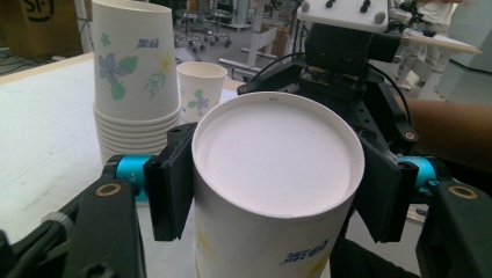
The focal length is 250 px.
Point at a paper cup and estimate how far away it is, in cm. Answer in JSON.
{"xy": [277, 148], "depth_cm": 9.0}
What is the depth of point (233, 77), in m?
2.39
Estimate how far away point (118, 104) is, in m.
0.19
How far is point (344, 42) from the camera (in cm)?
16.0
